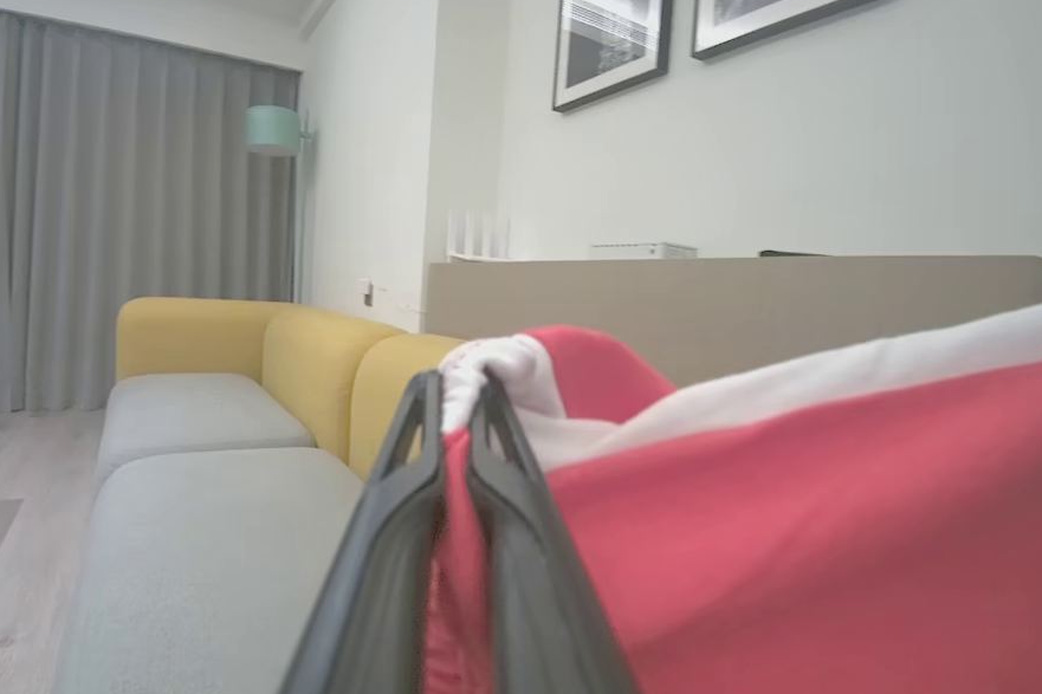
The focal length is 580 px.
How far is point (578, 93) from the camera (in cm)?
162.1
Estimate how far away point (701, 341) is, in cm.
96.0
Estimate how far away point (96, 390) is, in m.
3.228
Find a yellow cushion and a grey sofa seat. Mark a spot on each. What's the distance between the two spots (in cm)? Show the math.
Yellow cushion: at (321, 341), depth ~ 188.3 cm
Grey sofa seat: at (189, 412), depth ~ 186.9 cm
Gap in the image plane ~ 48.4 cm
Depth gap = 188.3 - 186.9 = 1.4 cm
Straight-line distance = sqrt(gap in the image plane**2 + depth gap**2) = sqrt(48.4**2 + 1.4**2) = 48.4 cm
